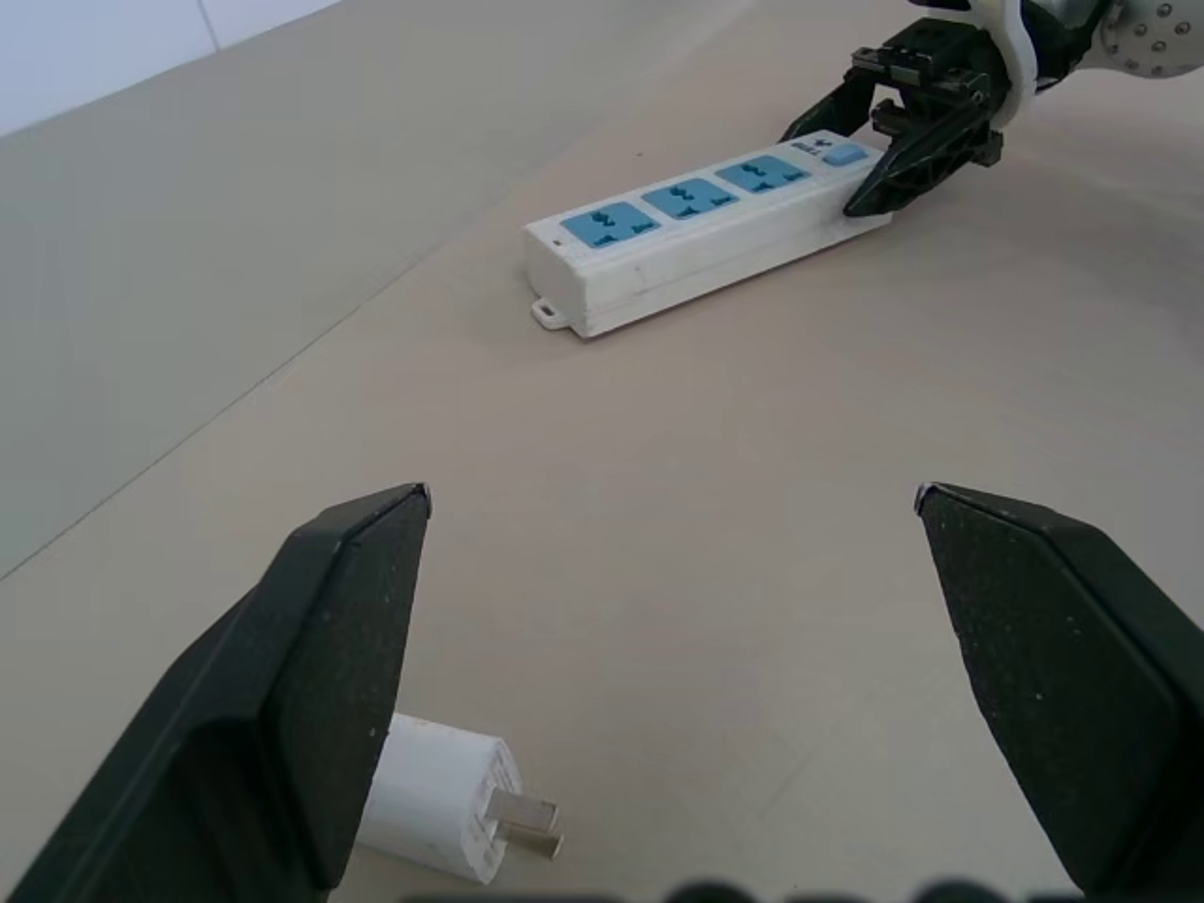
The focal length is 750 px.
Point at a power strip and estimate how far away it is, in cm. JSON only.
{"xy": [612, 262], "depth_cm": 29.3}
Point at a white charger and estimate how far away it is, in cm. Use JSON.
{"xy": [444, 807], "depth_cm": 15.6}
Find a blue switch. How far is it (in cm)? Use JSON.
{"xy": [841, 155], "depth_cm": 34.0}
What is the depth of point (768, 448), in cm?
25.8
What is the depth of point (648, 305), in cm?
30.9
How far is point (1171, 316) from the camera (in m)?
0.287
